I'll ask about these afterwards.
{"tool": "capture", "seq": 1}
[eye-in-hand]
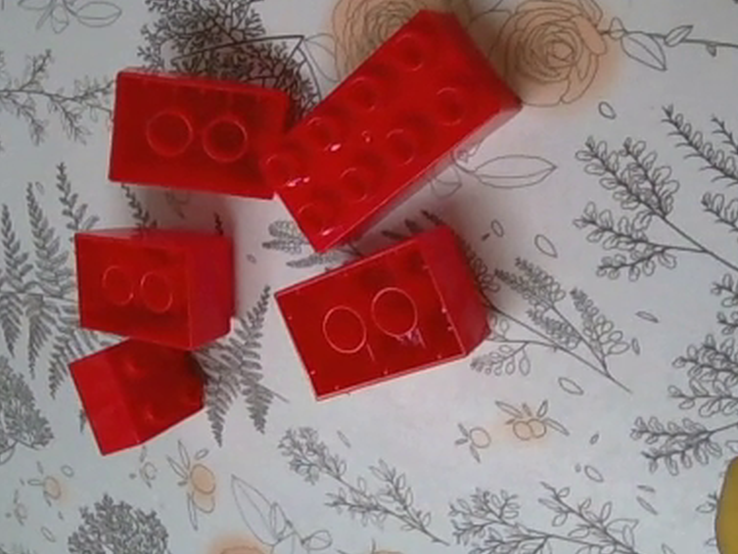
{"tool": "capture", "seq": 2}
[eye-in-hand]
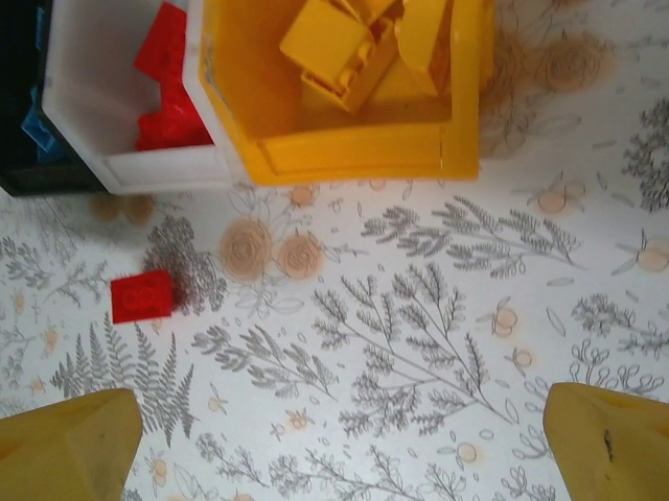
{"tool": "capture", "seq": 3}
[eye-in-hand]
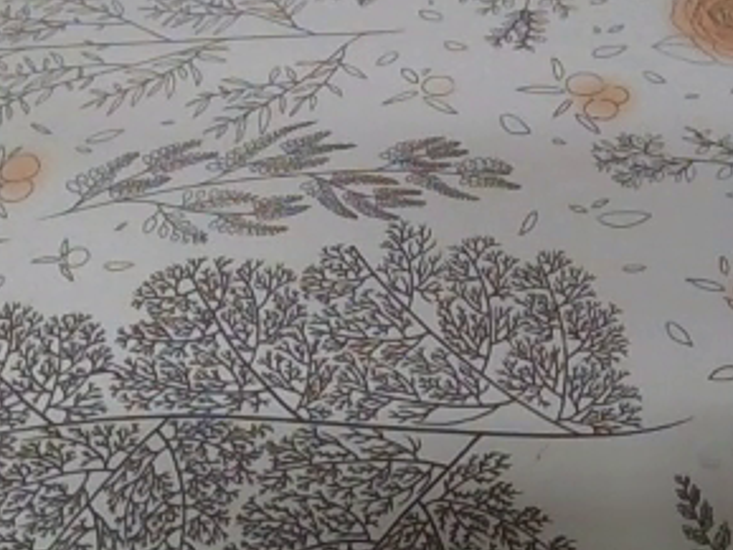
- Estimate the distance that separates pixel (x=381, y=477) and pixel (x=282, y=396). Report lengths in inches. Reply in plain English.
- My estimate is 1.1 inches.
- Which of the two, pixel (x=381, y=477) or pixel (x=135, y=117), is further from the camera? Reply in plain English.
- Probably pixel (x=135, y=117).
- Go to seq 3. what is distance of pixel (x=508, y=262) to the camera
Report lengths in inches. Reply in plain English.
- 8.5 inches, roughly.
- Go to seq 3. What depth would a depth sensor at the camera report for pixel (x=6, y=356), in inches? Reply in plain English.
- 8.4 inches or so.
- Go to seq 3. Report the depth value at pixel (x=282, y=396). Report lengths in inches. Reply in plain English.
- I'd say 7.9 inches.
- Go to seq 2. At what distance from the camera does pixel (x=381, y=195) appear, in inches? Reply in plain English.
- Close to 9.1 inches.
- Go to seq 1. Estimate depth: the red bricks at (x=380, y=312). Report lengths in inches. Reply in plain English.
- The red bricks at (x=380, y=312) sits about 7.8 inches away.
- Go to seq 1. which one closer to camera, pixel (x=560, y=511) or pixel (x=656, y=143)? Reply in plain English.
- Closer: pixel (x=656, y=143)
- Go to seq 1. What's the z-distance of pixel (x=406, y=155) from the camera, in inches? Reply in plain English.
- Maybe 7.3 inches.
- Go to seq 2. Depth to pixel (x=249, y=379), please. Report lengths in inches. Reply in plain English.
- The depth is 10.1 inches.
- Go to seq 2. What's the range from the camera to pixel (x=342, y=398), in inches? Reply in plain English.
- About 9.1 inches from the camera.
